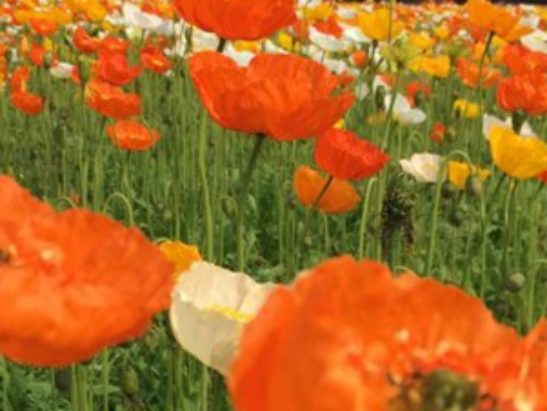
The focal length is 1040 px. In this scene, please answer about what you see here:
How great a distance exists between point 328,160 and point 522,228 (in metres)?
1.96

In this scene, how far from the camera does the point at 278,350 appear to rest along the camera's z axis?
1.53 ft

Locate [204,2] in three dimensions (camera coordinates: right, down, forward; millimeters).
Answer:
(-118, -348, 1825)

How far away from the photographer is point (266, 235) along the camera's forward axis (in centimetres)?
372

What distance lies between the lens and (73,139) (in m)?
4.18

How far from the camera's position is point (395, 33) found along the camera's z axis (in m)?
4.24

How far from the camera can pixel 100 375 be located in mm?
2527

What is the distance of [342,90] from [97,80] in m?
1.24

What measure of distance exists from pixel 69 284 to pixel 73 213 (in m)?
0.07

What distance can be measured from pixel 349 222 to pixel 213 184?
1289mm

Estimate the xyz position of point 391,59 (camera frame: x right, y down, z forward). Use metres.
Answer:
(0.38, -0.46, 3.33)

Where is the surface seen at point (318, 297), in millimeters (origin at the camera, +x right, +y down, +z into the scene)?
(21, 43, 487)

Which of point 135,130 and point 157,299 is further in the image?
point 135,130

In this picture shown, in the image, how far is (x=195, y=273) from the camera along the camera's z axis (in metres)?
1.11

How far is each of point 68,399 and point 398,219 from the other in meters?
0.93

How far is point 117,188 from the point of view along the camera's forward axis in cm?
402

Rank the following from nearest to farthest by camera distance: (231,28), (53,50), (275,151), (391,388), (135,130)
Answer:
(391,388) < (231,28) < (135,130) < (275,151) < (53,50)

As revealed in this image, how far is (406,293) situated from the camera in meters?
0.58

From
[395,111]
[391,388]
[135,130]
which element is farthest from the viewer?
[395,111]

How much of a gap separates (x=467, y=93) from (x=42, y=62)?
2.17 m

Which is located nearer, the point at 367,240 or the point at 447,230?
the point at 367,240

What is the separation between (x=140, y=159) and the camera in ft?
13.7
